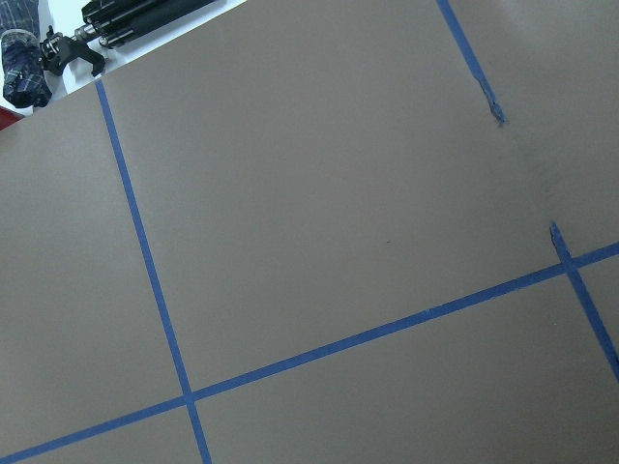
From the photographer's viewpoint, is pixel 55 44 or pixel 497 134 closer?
pixel 497 134

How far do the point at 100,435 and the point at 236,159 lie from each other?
345 millimetres

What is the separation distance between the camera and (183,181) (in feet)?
1.682

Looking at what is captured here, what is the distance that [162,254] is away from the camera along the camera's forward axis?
0.509 m

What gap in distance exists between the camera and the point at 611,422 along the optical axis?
15.23 inches

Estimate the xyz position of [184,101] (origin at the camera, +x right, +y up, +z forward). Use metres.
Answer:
(-0.146, 0.154, 0.523)

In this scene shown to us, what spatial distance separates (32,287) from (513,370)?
54.5cm

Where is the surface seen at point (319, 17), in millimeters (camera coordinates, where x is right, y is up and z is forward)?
(11, 238, 494)

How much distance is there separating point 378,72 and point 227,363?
1.133 feet

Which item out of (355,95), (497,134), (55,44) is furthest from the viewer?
(55,44)

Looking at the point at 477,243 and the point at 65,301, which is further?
the point at 65,301

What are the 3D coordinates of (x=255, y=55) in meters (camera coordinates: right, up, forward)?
(-0.061, 0.202, 0.508)

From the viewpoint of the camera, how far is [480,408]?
1.357 feet

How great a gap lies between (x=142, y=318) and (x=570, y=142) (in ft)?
1.560

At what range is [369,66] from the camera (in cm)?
47.4

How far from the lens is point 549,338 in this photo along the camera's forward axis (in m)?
0.406

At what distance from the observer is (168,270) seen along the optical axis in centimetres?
50.5

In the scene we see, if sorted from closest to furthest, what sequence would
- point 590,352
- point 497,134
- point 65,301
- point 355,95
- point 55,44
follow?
1. point 590,352
2. point 497,134
3. point 355,95
4. point 65,301
5. point 55,44

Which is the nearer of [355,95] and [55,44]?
[355,95]

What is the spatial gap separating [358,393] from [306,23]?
1.303 feet

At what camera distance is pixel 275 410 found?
18.08 inches

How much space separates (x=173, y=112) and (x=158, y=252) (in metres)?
0.164

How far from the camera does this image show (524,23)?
441mm
